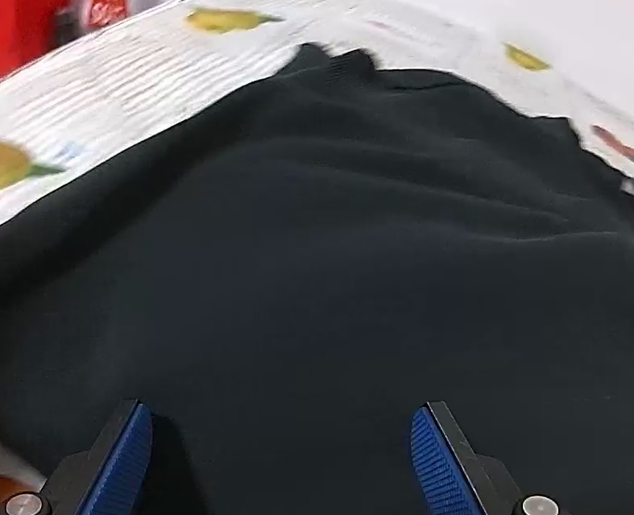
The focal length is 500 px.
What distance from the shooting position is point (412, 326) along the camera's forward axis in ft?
0.513

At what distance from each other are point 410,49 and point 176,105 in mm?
239

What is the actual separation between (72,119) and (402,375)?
221mm

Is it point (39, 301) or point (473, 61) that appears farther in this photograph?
point (473, 61)

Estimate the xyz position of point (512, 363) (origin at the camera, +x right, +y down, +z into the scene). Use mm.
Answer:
(66, 35, 155)

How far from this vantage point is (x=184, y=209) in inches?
6.85

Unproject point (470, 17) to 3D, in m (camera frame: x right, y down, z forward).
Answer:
(0.182, -0.280, 0.512)

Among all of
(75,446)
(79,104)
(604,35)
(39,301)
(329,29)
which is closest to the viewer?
(75,446)

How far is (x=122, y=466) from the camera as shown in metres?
0.088

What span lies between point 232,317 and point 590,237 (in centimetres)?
15.8

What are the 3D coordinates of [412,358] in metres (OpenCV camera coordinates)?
(0.030, 0.031, 0.150)

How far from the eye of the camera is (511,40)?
0.507 meters

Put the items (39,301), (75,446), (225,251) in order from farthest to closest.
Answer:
(225,251) → (39,301) → (75,446)

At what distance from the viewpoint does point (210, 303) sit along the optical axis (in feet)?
0.492

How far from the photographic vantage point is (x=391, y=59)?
15.17 inches

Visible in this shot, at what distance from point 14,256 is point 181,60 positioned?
0.712ft

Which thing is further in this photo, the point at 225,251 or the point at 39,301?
the point at 225,251

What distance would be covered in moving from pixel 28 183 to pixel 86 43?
0.552ft

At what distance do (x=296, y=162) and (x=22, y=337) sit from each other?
12.5 cm

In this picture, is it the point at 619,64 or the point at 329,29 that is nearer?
the point at 329,29

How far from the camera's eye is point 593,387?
15.5 centimetres

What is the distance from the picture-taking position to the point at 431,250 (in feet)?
0.576

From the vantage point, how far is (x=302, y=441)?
0.426ft
